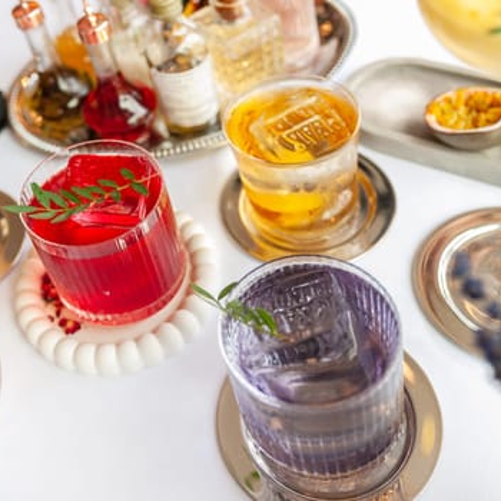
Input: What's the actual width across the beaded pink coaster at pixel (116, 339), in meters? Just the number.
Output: 0.113
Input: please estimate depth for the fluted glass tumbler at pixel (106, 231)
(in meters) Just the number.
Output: 0.674
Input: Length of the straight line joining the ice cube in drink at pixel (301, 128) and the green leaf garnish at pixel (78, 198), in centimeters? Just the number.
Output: 13.8
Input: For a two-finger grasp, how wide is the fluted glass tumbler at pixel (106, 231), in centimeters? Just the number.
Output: 7.9
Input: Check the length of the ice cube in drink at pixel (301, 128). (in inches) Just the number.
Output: 2.3
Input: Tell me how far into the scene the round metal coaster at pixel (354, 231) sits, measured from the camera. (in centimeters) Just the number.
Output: 72.3
